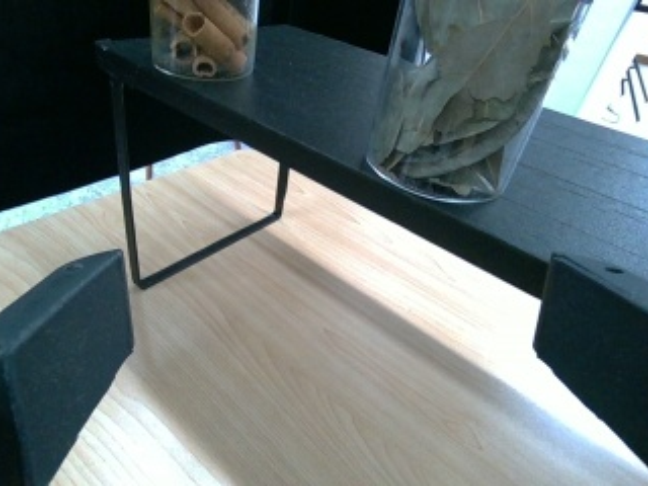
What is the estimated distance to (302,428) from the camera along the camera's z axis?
0.33 metres

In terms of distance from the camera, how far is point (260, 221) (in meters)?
0.52

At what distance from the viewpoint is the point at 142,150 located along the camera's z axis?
1.31 meters

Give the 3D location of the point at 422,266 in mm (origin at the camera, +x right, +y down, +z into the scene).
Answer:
(111, 27, 510)

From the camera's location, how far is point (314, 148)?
0.21 m

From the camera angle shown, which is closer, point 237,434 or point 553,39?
point 553,39

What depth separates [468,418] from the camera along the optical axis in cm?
35.7

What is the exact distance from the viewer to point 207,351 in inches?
14.35

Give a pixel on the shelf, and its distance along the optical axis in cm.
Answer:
[576, 203], 20.2 cm

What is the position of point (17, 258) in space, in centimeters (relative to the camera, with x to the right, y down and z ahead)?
(-30.5, 1.5, 41.2)

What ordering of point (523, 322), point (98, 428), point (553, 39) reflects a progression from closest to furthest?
point (553, 39) < point (98, 428) < point (523, 322)

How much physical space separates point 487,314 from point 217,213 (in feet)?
1.06

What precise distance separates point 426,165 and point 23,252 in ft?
1.38

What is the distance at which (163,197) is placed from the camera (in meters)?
0.54

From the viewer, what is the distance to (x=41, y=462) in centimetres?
6.0

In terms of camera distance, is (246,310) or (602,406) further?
(246,310)

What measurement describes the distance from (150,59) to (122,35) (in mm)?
1102

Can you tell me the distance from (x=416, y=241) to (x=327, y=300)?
166mm
